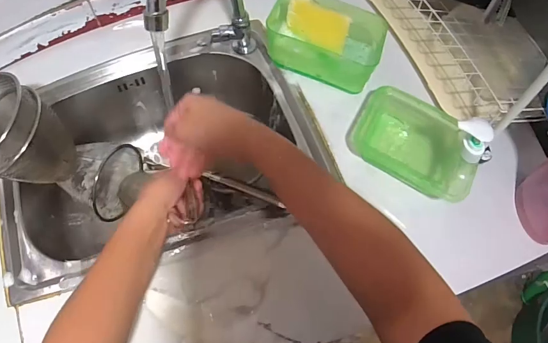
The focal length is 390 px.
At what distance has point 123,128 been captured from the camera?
76.9 cm

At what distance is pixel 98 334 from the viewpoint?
0.277m

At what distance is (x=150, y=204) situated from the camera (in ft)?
1.278

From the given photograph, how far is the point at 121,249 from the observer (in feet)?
1.120

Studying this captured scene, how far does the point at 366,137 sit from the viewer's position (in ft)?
1.692

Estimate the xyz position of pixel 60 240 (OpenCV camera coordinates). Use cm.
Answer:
(-35.9, 10.7, 58.6)

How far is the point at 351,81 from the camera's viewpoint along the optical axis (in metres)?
0.576

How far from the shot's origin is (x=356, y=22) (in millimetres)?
587

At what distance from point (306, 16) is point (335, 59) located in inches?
3.09

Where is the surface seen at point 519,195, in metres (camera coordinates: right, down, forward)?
(0.390, 0.004, 0.527)

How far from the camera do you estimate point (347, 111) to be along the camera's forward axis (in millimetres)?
561

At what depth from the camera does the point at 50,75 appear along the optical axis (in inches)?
22.20

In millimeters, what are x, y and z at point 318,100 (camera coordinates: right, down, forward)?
(67, -103, 564)
